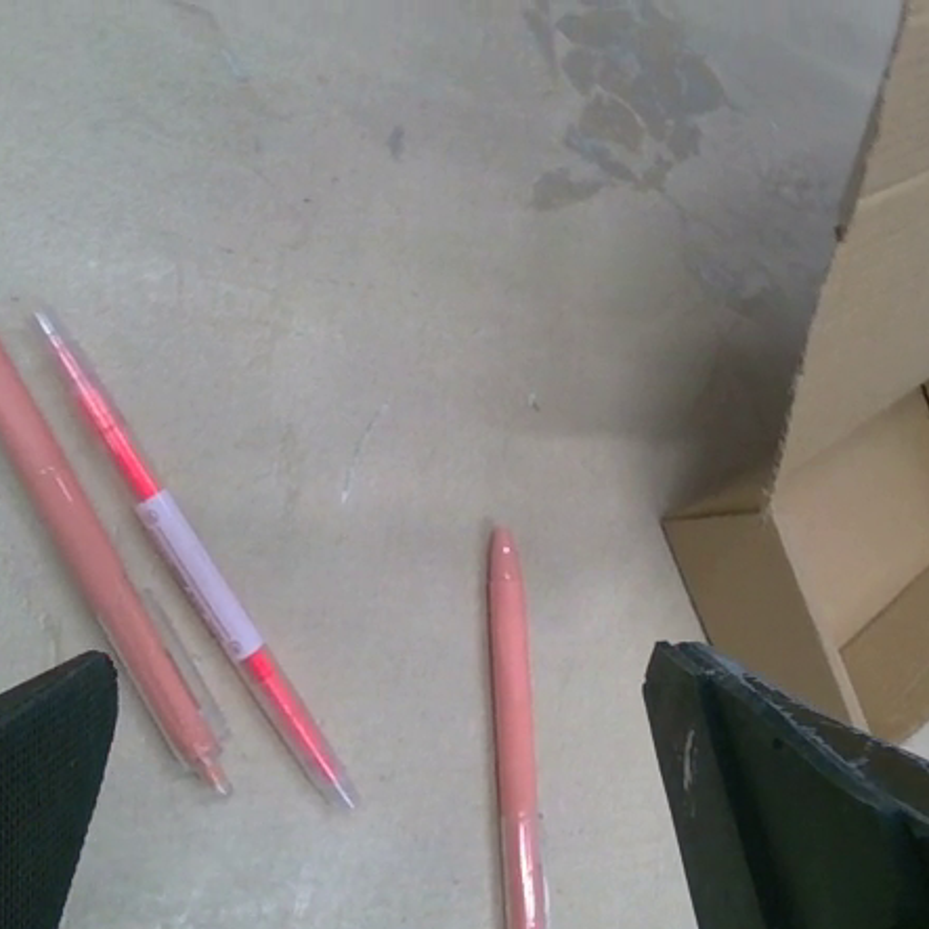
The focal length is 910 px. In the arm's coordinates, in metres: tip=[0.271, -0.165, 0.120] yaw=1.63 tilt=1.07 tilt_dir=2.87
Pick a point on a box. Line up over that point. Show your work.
Box: pixel (877, 550)
Where the gripper would land: (206, 646)
Gap right in the image ≈ 0.289 m
Gap up in the image ≈ 0.040 m
Image right, in the arm's axes = (cos(yaw), sin(yaw)) = (cos(1.63), sin(1.63)) = (-0.059, 0.998)
Image up, in the arm's axes = (-sin(yaw), cos(yaw)) = (-0.998, -0.059)
Move = gap right × image right + gap up × image up = 0.289 × (-0.059, 0.998) + 0.040 × (-0.998, -0.059) = (-0.057, 0.286) m
Target = tip + move = (0.271, -0.165) + (-0.057, 0.286) = (0.214, 0.121) m
Distance to move = √((-0.057)² + 0.286²) = 0.292 m
Lined up before moving (within 0.02 m)? 0.292 ≥ 0.02, so no
